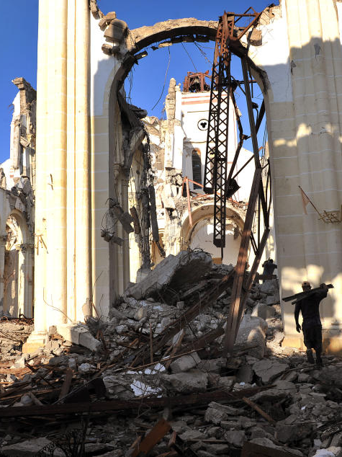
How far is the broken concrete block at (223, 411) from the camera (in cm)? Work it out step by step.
Opposite edges: (207, 406), (237, 415)
Real size ~ 34.2 cm
Size in pixels = sqrt((237 - 207)**2 + (415 - 406)**2) = 31 px
Focal length ~ 490 px
Distance = focal length * real size / size in pixels = 490 * 34.2 / 31 = 540.6 cm
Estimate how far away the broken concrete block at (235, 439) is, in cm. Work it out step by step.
Opposite edges: (224, 437), (246, 437)
Real size ~ 20.9 cm
Size in pixels = 246 - 224 = 22 px
Distance = focal length * real size / size in pixels = 490 * 20.9 / 22 = 465.5 cm
